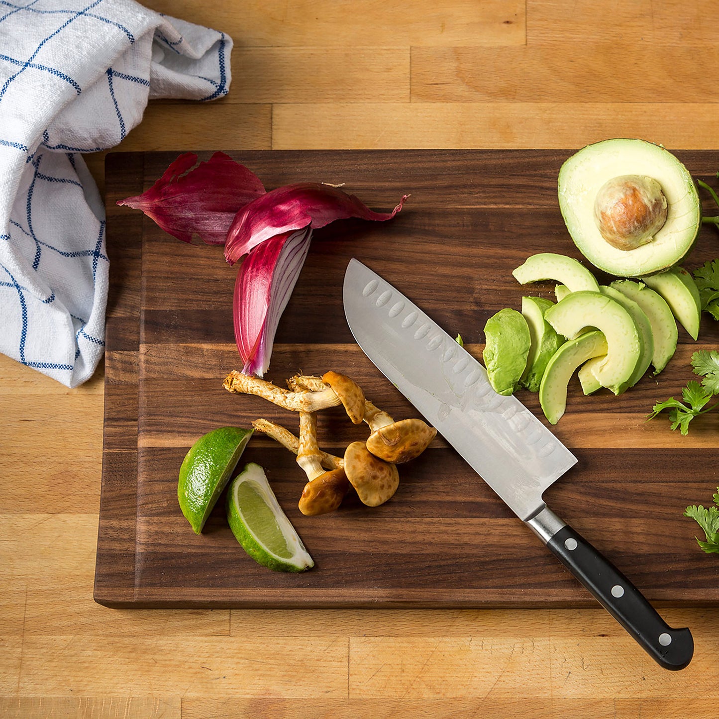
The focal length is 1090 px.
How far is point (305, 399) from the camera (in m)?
0.614
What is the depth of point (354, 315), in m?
0.645
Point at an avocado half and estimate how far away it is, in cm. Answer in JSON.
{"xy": [623, 166], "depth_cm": 61.4}
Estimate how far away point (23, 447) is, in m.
0.675
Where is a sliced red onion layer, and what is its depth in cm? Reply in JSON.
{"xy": [294, 214], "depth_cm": 63.4}
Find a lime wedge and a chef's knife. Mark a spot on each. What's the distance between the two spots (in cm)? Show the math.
Lime wedge: pixel (208, 471), depth ≈ 59.9 cm
Chef's knife: pixel (493, 444), depth ≈ 62.3 cm
Offset in the image plane ≈ 16.1 cm
Depth offset = 62.3 − 59.9 = 2.4 cm
Straight-line distance = √(offset in the image plane² + depth offset²) = √(16.1² + 2.4²) = 16.3 cm
